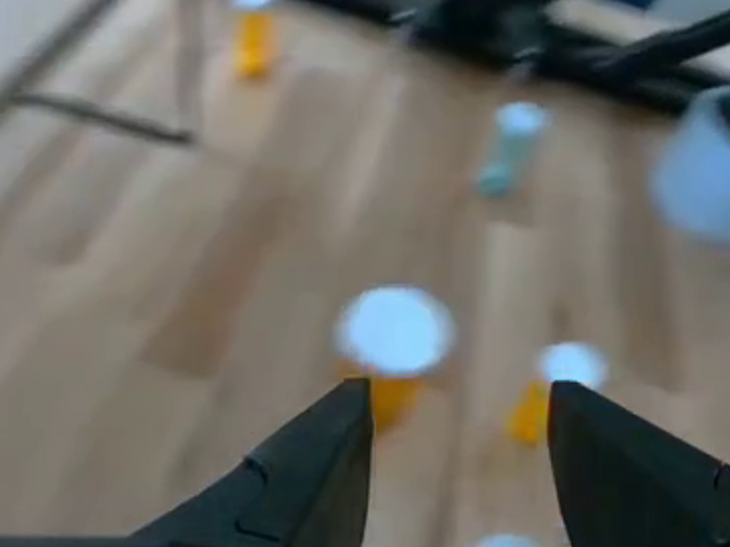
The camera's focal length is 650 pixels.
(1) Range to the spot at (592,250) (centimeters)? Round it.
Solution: The depth is 44 cm.
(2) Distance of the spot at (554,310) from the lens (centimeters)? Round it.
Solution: Estimated at 40 cm.
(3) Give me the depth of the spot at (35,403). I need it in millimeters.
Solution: Roughly 307 mm.
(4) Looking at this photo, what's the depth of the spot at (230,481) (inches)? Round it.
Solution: Its depth is about 3 in.
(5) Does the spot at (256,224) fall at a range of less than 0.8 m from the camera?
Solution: yep
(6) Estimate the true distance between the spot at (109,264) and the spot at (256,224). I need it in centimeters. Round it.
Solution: Best guess: 9 cm.
